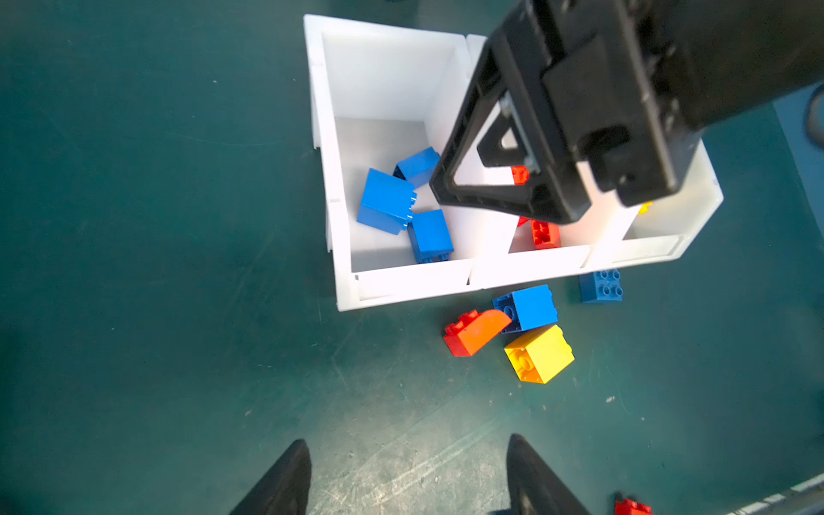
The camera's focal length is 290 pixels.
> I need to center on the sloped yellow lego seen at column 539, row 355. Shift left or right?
Measured against the claw, the sloped yellow lego seen at column 539, row 355 lies right.
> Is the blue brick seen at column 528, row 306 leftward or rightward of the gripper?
To reach the blue brick seen at column 528, row 306, the hand has to go right.
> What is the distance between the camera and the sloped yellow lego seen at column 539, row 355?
Seen from the camera, the sloped yellow lego seen at column 539, row 355 lies at a depth of 240 millimeters.
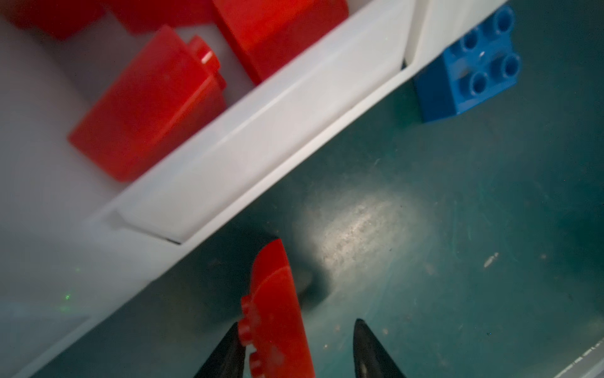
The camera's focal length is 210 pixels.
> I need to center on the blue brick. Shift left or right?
Measured against the claw, the blue brick lies right.
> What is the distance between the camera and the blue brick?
Seen from the camera, the blue brick lies at a depth of 89 millimeters.
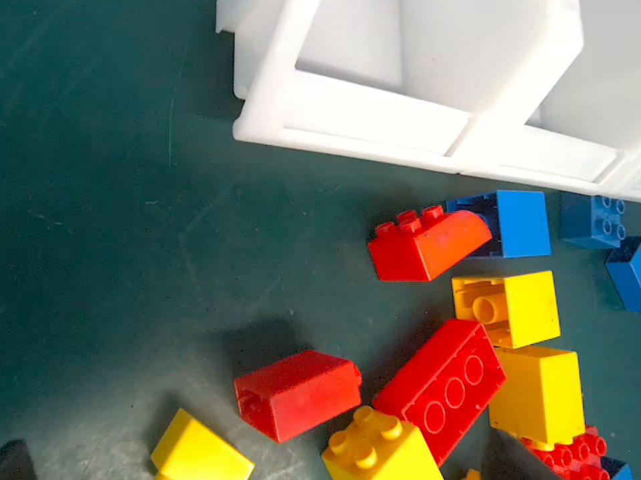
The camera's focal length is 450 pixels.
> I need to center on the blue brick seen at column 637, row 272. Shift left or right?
Measured against the claw, the blue brick seen at column 637, row 272 lies right.
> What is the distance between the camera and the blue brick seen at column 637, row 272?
Seen from the camera, the blue brick seen at column 637, row 272 lies at a depth of 299 millimeters.
